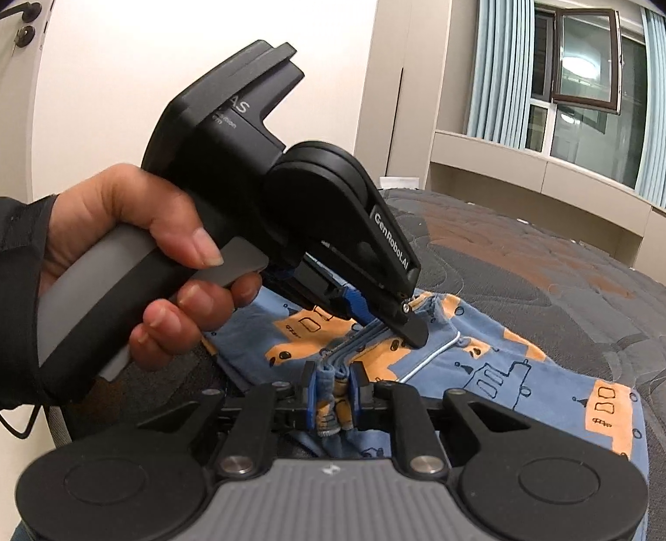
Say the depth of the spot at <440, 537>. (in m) 0.037 m.
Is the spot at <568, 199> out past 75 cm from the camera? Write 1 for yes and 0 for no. 1
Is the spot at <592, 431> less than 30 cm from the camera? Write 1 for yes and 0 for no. 1
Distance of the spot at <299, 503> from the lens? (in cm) 4.6 cm.
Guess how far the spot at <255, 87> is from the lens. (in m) 0.131 m.
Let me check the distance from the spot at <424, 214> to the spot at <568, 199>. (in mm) 1195 mm.
